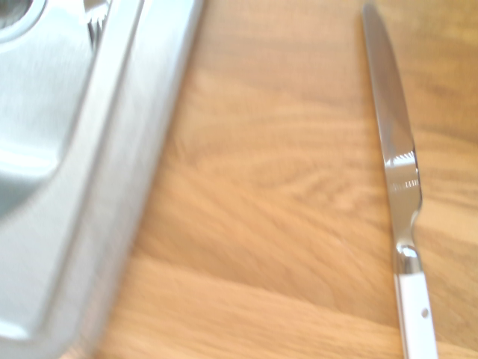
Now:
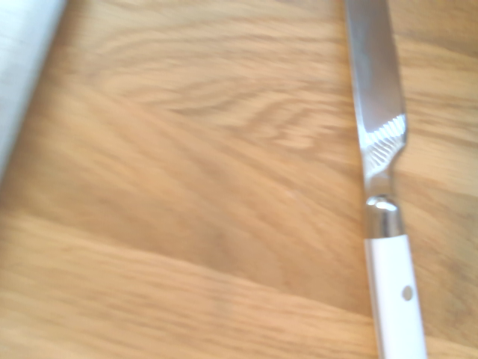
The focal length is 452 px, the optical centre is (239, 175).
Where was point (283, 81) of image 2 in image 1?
[331, 162]
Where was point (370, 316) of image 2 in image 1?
[398, 328]
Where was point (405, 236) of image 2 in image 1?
[423, 273]
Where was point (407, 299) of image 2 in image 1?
[424, 317]
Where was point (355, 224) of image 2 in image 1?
[385, 263]
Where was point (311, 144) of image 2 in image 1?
[353, 207]
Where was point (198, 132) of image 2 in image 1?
[271, 198]
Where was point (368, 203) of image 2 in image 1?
[394, 248]
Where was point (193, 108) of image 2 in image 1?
[267, 182]
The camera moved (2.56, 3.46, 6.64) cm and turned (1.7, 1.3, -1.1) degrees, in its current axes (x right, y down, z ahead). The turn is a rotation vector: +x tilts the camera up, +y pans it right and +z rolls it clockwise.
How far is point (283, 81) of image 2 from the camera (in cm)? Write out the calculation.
Match in image 1: (331, 162)
Lens distortion: small
With the camera's turn undone = (331, 162) rotated by (-1.7, -1.3, 1.1) degrees = (320, 177)
Shift in y = 177 − 81 = 96 px
Pixels from centre = 177 − 175 = 2 px
Depth = (focal length × move down − pixels from centre × move ahead) ÷ shift = (452 × 3.46 − 2 × 6.64) ÷ 96 = (1563.92 − 13.28) ÷ 96 = 1550.64 ÷ 96 = 16.2 cm
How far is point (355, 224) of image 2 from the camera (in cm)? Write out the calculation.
Match in image 1: (385, 263)
Lens distortion: small
With the camera's turn undone = (385, 263) rotated by (-1.7, -1.3, 1.1) degrees = (373, 279)
Shift in y = 279 − 224 = 55 px
Pixels from centre = 279 − 175 = 104 px
Depth = (focal length × move down − pixels from centre × move ahead) ÷ shift = (452 × 3.46 − 104 × 6.64) ÷ 55 = (1563.92 − 690.56) ÷ 55 = 873.36 ÷ 55 = 15.9 cm
